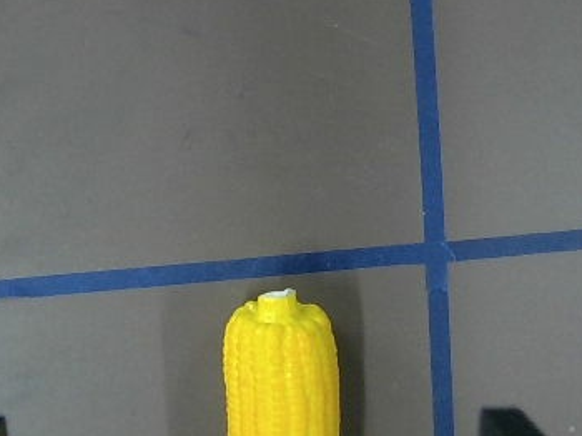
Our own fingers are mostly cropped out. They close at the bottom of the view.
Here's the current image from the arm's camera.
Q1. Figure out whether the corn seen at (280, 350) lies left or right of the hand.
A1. right

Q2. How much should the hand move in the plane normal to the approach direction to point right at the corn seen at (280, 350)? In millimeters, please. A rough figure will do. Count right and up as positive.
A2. [28, -43]

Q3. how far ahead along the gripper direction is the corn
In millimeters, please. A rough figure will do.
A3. 164

